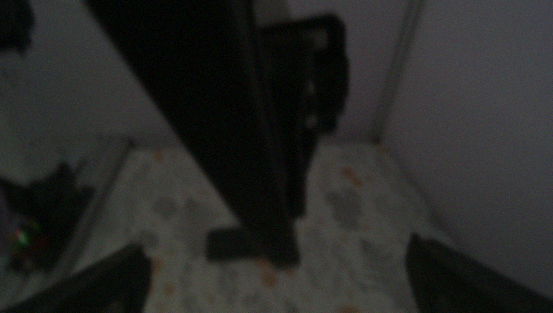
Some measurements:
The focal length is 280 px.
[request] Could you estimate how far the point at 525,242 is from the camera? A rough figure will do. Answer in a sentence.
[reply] The point at 525,242 has a depth from the camera of 43 cm.
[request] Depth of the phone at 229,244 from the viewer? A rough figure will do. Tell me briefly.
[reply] The phone at 229,244 is at a depth of 52 cm.
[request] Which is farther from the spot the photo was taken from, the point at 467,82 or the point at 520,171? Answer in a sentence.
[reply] Between the point at 520,171 and the point at 467,82, the one that lies farther from the camera is the point at 467,82.
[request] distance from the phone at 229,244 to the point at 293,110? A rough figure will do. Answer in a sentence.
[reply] In the real scene, the phone at 229,244 and the point at 293,110 are separated by 45 cm, point to point.
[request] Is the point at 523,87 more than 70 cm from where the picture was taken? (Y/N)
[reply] N
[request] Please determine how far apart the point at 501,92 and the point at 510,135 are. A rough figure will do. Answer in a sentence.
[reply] The distance from the point at 501,92 to the point at 510,135 is 8 cm.
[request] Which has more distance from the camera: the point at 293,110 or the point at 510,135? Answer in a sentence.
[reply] Measured from the camera, the farther of the point at 510,135 and the point at 293,110 is the point at 510,135.
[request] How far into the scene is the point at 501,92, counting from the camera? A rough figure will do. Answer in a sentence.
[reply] The camera is separated from the point at 501,92 by 46 cm.
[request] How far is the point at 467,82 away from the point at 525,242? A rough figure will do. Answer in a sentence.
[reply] distance from the point at 467,82 to the point at 525,242 is roughly 29 cm
